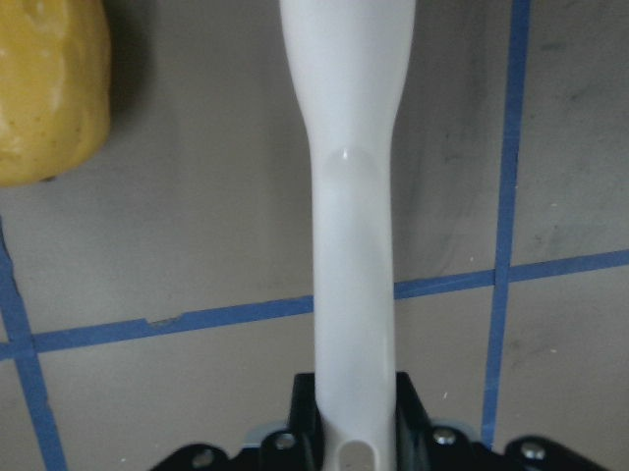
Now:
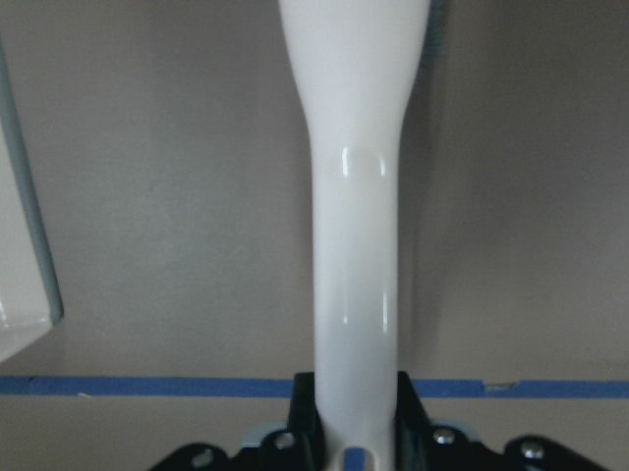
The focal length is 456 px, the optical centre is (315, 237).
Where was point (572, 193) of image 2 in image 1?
[169, 131]
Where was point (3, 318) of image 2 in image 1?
out of view
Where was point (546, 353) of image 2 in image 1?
[203, 285]
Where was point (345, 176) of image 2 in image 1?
moved
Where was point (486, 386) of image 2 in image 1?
[156, 324]
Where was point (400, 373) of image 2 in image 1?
on the gripper
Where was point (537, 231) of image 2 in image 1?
[149, 169]
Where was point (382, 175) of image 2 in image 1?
moved
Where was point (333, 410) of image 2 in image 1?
moved
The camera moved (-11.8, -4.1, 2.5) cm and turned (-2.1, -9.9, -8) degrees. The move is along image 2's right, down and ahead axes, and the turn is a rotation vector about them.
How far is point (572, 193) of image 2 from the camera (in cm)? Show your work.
Same point in image 1: (169, 131)
Lens distortion: small
Without the rotation = (169, 131) rotated by (2.1, 9.9, 8) degrees = (268, 104)
Shift in x = 268 − 572 = -304 px
Pixels from centre = 268 − 315 = -47 px
Depth = (focal length × move right − pixels from centre × move ahead) / shift = (456 × (-11.8) − (-47) × 2.5) / (-304) = (-5380.8 − (-117.5)) / (-304) = -5263.3 / (-304) = 17.3 cm
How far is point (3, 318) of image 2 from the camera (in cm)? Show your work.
Same point in image 1: out of view, so can't triangulate
Depth by eye ≈ 18.2 cm
